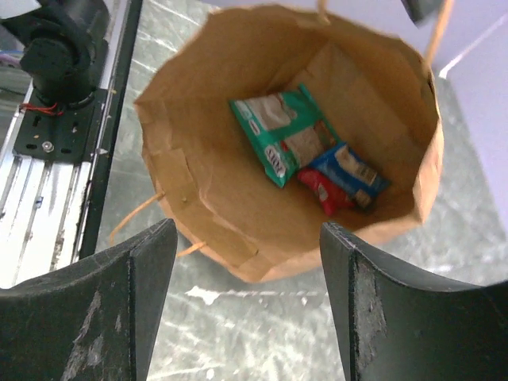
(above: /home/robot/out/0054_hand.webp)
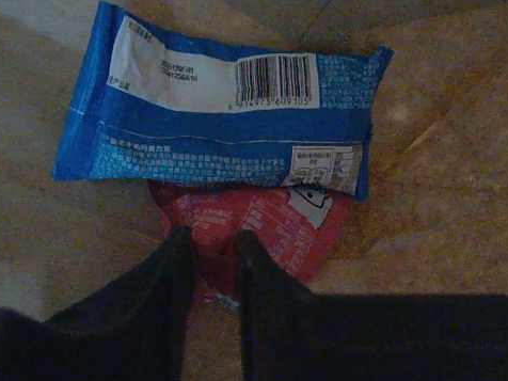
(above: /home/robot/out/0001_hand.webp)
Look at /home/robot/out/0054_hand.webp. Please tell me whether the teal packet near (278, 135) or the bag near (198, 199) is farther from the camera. the teal packet
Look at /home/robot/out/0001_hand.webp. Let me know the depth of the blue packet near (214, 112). 141 millimetres
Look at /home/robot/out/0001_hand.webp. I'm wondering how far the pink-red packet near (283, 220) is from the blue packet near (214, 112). 43 millimetres
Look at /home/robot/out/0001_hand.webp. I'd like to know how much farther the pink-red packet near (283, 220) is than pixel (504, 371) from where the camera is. 110 millimetres
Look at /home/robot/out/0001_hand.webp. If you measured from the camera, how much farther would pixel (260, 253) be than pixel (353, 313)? 77 millimetres
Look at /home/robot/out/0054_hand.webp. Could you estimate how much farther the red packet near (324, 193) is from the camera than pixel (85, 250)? 98 millimetres
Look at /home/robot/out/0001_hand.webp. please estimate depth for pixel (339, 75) 146 millimetres
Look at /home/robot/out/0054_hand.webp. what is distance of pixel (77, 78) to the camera 348 millimetres
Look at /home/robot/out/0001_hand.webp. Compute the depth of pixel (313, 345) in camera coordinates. 34 millimetres
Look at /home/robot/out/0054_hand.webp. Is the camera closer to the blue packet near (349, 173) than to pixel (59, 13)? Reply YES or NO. NO
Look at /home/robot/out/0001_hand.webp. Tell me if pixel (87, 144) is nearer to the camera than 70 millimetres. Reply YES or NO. NO
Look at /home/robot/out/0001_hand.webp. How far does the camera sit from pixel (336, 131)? 145 millimetres
